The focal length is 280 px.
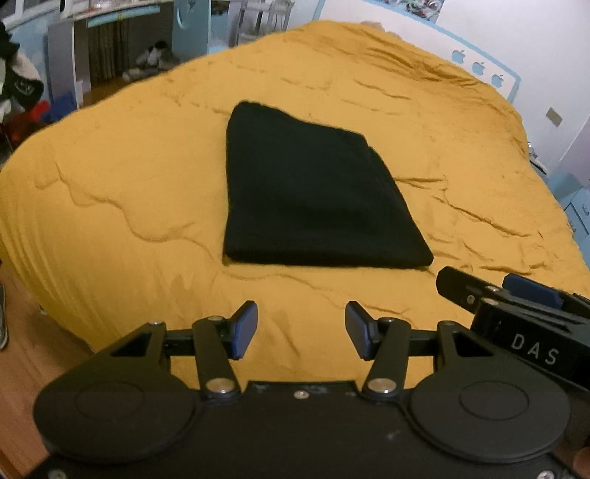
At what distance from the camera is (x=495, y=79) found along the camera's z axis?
161.2 cm

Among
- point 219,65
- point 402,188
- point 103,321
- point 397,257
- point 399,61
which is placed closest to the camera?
point 103,321

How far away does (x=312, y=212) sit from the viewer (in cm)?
60.1

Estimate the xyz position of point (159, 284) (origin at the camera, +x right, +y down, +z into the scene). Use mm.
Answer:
(-265, 84, 450)

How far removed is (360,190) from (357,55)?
1582 mm

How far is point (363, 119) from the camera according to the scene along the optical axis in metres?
1.02

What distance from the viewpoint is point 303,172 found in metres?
0.68

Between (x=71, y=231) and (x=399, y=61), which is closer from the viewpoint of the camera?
(x=71, y=231)

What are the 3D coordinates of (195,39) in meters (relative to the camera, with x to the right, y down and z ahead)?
(-0.780, -1.450, 1.473)

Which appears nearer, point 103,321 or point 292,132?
point 103,321

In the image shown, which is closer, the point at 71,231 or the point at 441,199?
the point at 71,231

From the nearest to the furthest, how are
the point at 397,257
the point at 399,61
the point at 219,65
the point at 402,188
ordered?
1. the point at 397,257
2. the point at 402,188
3. the point at 219,65
4. the point at 399,61

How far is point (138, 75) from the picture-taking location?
7.334 feet

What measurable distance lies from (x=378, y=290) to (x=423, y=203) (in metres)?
0.37

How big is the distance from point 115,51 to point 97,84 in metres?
0.44

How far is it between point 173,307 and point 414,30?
2.56m

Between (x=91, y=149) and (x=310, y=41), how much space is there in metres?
1.70

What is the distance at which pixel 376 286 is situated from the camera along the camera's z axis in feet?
1.80

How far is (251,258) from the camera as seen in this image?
52.0cm

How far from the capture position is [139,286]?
1.447 feet

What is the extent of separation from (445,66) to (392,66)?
46.1 centimetres

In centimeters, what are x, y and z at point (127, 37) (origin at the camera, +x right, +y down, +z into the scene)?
(-192.5, -220.1, 187.7)

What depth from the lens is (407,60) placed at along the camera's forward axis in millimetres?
1648
